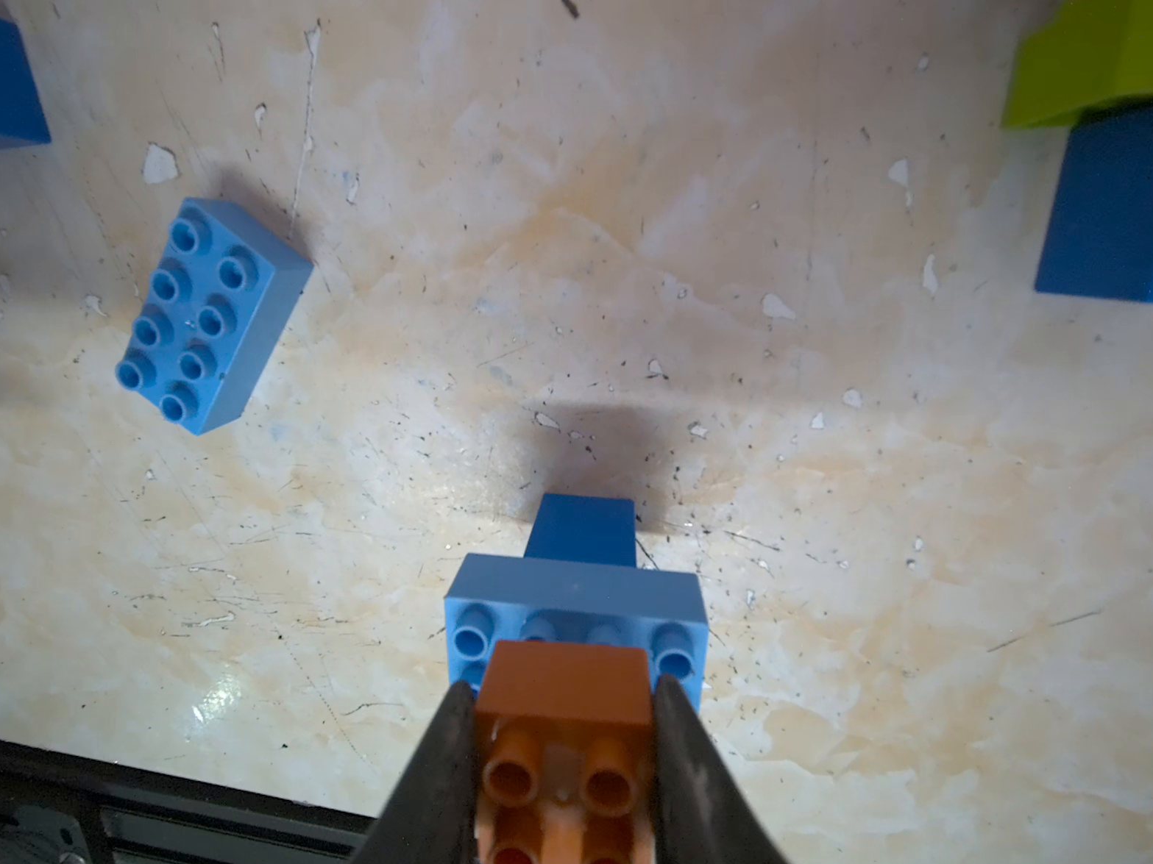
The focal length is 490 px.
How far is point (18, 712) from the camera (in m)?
0.247
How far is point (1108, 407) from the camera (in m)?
0.143
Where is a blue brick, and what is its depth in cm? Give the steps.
Position in the image: (227, 280)
Edges: (161, 410), (254, 220)
Size in pixels = sqrt((254 - 161)^2 + (410 - 220)^2) = 212 px
Real size ≈ 6.4 cm
Distance = focal length * real size / size in pixels = 490 * 6.4 / 212 = 14.8 cm
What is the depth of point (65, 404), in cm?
19.1
